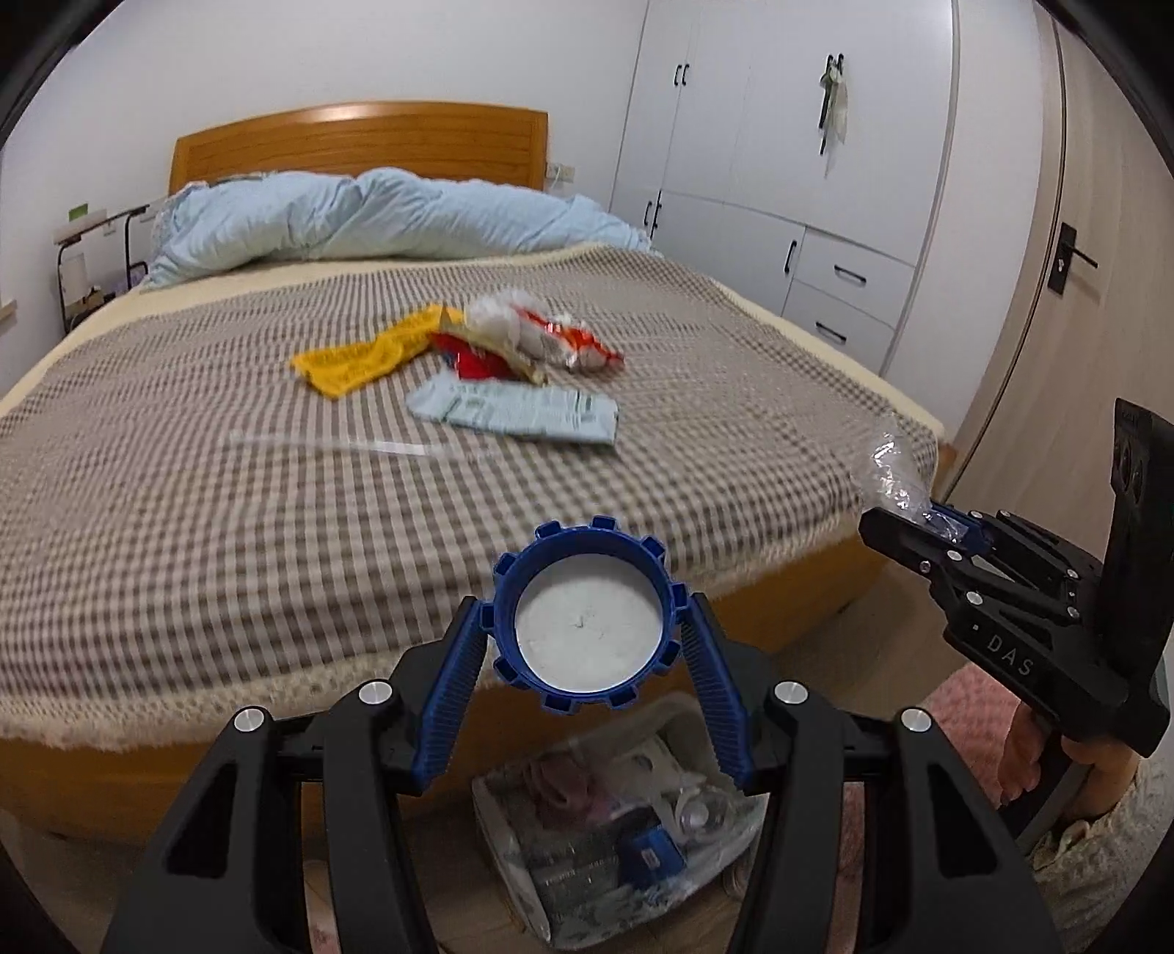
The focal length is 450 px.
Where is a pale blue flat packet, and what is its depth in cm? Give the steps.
Location: (513, 411)
Opposite edges: (408, 393), (617, 423)
Size in pixels = √((617 − 408)² + (423 − 393)²) = 211 px
Real size ≈ 17.5 cm
Distance = focal length × real size / size in pixels = 450 × 17.5 / 211 = 37.3 cm
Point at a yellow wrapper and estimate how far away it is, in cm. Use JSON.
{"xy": [359, 359], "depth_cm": 38.7}
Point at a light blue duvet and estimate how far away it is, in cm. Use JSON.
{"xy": [381, 221], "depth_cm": 82.0}
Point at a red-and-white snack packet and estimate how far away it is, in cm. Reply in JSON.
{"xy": [558, 338], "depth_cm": 47.0}
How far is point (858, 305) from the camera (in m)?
1.106
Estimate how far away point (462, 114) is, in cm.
143.9
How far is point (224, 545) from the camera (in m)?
0.198
